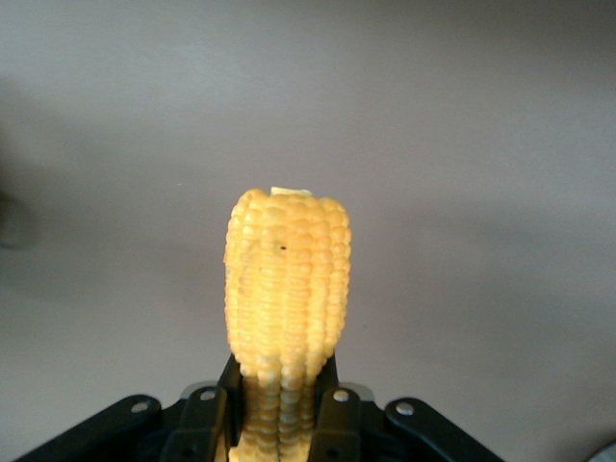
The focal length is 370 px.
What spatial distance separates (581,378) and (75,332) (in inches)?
24.98

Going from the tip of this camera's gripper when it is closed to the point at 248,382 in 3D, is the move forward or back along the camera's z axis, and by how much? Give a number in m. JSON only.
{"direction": "back", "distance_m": 0.034}

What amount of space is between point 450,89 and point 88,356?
1.839 ft

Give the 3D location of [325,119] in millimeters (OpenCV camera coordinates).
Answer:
(16, -118, 389)

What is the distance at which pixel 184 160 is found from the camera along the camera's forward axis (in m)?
0.420

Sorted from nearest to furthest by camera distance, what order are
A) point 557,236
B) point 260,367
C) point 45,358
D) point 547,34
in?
point 260,367
point 547,34
point 557,236
point 45,358

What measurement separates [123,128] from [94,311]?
0.796 ft

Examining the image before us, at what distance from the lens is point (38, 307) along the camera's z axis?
497mm

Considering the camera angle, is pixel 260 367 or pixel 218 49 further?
pixel 218 49

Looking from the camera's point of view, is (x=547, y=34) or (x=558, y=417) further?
(x=558, y=417)

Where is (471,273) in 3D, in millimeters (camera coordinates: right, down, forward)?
(177, 46, 409)

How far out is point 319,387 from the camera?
0.414 ft

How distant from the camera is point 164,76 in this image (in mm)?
399

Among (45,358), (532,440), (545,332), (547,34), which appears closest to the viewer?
(547,34)

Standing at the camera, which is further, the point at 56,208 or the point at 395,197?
the point at 56,208

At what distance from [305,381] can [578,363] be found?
433mm

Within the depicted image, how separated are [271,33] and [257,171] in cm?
14.1

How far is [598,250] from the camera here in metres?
0.386

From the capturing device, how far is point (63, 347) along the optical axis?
0.508 meters

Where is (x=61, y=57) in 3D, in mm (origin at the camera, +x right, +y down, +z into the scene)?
(-277, -195, 409)

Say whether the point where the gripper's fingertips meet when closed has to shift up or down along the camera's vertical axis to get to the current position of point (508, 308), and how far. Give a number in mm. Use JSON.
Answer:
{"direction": "down", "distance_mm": 25}

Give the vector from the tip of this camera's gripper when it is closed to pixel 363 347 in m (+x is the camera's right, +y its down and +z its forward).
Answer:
(0.074, 0.079, 0.285)

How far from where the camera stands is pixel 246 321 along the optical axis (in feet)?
0.405

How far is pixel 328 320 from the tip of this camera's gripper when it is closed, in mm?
49

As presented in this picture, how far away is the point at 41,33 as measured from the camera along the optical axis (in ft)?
1.331

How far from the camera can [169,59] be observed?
394mm

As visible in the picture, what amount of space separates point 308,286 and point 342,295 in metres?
0.014
